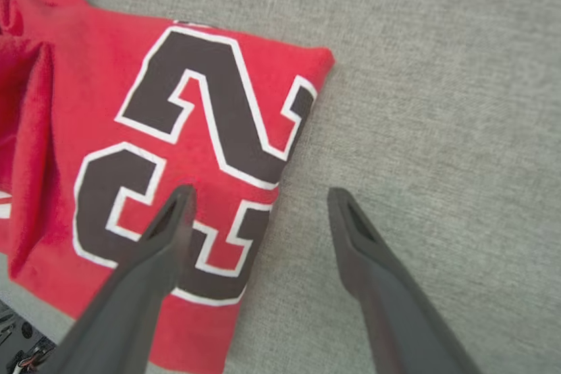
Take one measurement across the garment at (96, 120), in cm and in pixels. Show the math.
Physical span ≈ 12.7 cm
Opposite edges: (32, 292), (135, 16)
Apparent span = sqrt((135 - 32)^2 + (292 - 16)^2) = 295 px
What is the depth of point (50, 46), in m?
0.137
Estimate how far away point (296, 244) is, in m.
0.137
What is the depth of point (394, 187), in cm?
12.3
